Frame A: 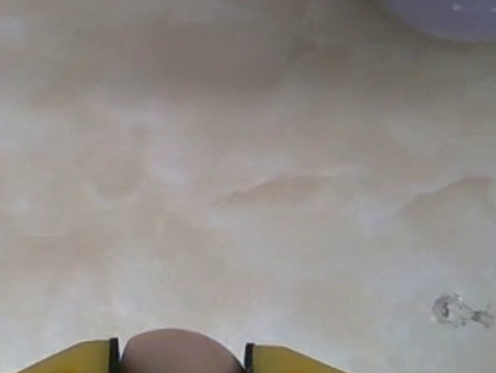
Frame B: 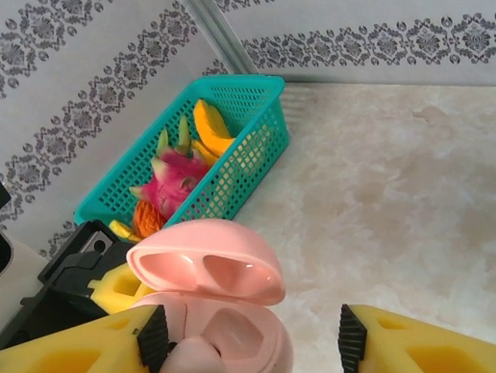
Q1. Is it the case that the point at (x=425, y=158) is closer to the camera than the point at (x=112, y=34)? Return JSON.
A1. {"estimate": true}

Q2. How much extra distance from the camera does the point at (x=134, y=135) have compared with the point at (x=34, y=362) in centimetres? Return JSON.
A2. {"estimate_cm": 63.1}

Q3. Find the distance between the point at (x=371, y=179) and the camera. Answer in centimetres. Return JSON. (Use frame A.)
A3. {"estimate_cm": 15.9}

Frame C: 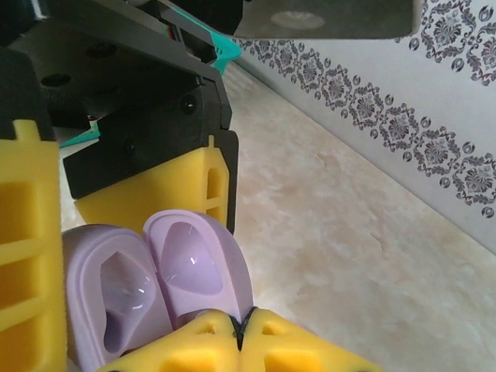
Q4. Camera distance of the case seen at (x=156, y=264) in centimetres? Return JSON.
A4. {"estimate_cm": 8.8}

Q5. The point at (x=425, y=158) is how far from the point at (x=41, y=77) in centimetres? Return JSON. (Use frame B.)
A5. {"estimate_cm": 56.8}

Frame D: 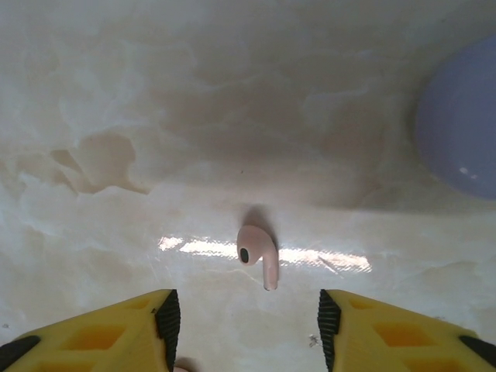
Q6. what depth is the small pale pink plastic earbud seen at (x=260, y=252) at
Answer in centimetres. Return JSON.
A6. {"estimate_cm": 12.0}

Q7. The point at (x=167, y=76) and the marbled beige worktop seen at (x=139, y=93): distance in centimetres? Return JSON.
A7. {"estimate_cm": 1.3}

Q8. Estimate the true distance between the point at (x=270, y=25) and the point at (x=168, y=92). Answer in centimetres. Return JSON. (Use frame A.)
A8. {"estimate_cm": 2.7}

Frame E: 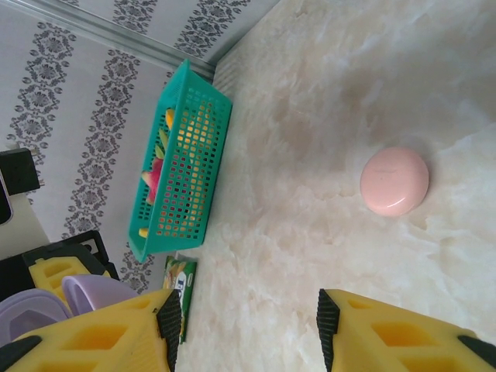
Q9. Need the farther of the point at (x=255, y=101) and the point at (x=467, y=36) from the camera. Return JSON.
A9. {"estimate": "point at (x=255, y=101)"}

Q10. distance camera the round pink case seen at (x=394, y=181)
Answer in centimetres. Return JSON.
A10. {"estimate_cm": 20.4}

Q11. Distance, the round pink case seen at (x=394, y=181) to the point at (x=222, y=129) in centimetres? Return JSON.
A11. {"estimate_cm": 39.8}

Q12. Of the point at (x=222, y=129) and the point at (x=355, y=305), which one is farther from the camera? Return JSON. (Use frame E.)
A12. {"estimate": "point at (x=222, y=129)"}

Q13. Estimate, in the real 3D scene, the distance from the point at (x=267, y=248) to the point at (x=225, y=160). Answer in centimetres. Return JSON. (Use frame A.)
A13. {"estimate_cm": 2.3}

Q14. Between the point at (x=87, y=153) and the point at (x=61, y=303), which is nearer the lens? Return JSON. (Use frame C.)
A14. {"estimate": "point at (x=61, y=303)"}

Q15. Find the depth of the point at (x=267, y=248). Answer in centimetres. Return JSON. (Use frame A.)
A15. {"estimate_cm": 16.2}

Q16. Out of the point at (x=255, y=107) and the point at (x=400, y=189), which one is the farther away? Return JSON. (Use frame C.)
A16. {"estimate": "point at (x=255, y=107)"}

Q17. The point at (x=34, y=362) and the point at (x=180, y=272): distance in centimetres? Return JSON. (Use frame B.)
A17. {"estimate_cm": 4.4}

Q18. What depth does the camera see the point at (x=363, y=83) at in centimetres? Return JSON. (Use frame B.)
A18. {"estimate_cm": 62.7}

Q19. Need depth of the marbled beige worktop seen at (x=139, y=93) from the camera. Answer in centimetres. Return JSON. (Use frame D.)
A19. {"estimate_cm": 11.7}

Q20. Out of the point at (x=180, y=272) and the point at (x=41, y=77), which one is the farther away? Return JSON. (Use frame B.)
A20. {"estimate": "point at (x=41, y=77)"}

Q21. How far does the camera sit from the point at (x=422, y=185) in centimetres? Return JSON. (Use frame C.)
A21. {"estimate_cm": 50.7}

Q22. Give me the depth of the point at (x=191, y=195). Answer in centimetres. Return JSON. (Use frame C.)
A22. {"estimate_cm": 11.0}

